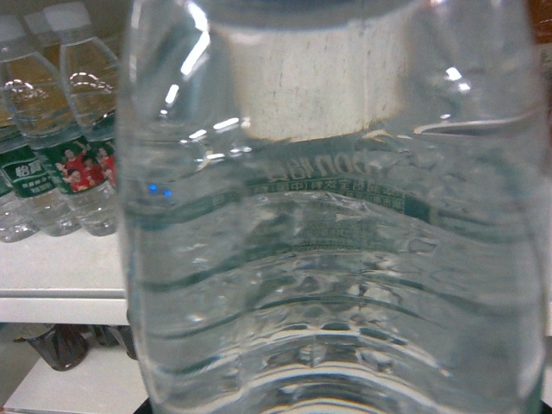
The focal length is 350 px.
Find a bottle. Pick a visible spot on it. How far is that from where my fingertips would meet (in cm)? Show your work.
Where the fingertips would meet: pixel (313, 292), depth: about 10.1 cm
Bottle: pixel (33, 90), depth: about 32.3 cm
Ahead = object depth - fingertip depth = 32.3 - 10.1 = 22.2 cm
Right of the fingertips: about -24.5 cm
Down from the fingertips: about -14.0 cm
Straight-line distance = sqrt(ahead^2 + right^2 + down^2) = sqrt(22.2^2 + (-24.5)^2 + (-14.0)^2) = 35.9 cm
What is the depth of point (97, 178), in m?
0.376
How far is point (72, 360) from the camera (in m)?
0.623
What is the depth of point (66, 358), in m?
0.616
